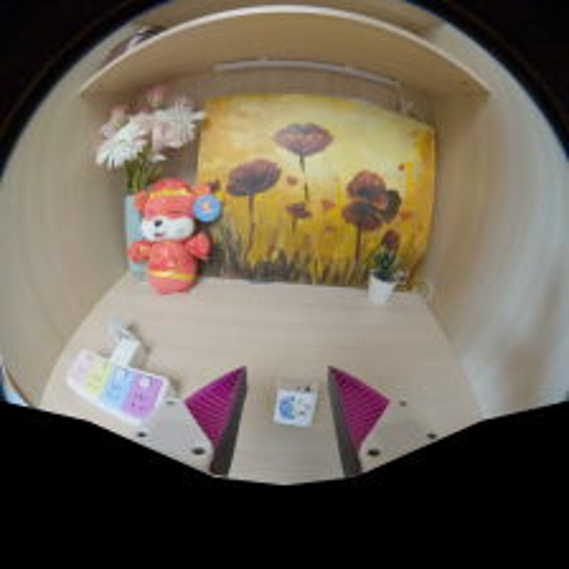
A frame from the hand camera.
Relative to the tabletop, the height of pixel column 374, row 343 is 0 millimeters.
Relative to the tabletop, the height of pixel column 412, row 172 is 267 millimeters.
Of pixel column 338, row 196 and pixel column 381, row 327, pixel column 338, row 196 is higher.
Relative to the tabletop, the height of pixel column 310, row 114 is 350 millimeters.
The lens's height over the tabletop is 261 millimeters.
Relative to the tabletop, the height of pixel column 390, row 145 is 312 millimeters.
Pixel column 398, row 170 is 264 millimeters above the tabletop.
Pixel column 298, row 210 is 154 millimeters above the tabletop.
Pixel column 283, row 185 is 199 millimeters above the tabletop.
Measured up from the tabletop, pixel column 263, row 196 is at 176 millimeters.
